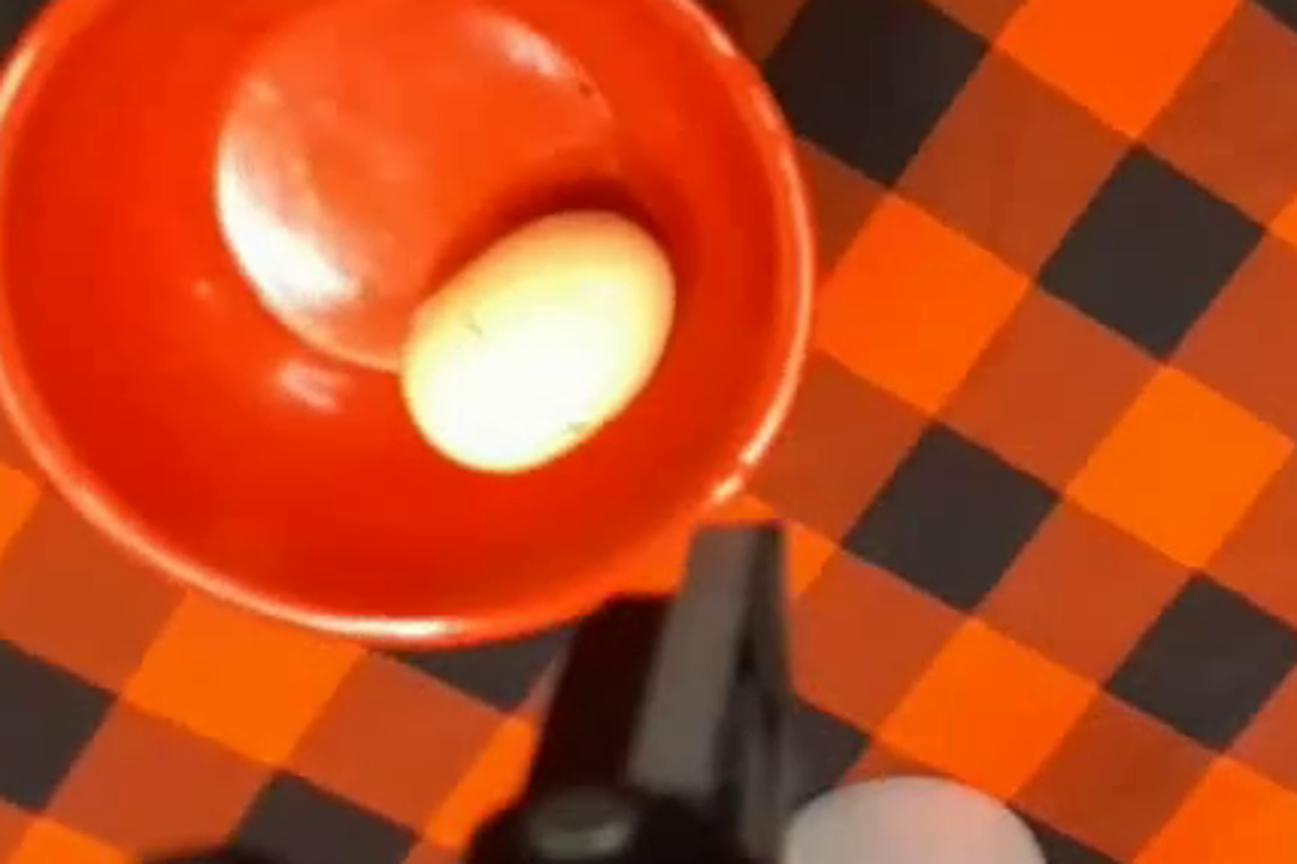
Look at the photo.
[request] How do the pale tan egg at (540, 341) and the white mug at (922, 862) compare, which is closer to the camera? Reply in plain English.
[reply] From the camera's viewpoint, the closer of the pale tan egg at (540, 341) and the white mug at (922, 862) is the pale tan egg.
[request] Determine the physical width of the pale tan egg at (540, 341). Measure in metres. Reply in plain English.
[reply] The breadth of the pale tan egg at (540, 341) is about 0.044 m.
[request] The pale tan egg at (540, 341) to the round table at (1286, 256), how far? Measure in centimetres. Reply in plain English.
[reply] The pale tan egg at (540, 341) and the round table at (1286, 256) are 17.6 cm apart.
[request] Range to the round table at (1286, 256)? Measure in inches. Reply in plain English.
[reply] From where the picture was taken, the round table at (1286, 256) is about 20.5 in away.
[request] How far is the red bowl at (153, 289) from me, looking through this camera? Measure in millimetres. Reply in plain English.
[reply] The range from the camera to the red bowl at (153, 289) is 477 mm.
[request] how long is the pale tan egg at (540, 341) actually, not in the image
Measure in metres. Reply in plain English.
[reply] Physically, the pale tan egg at (540, 341) is about 0.063 m in length.
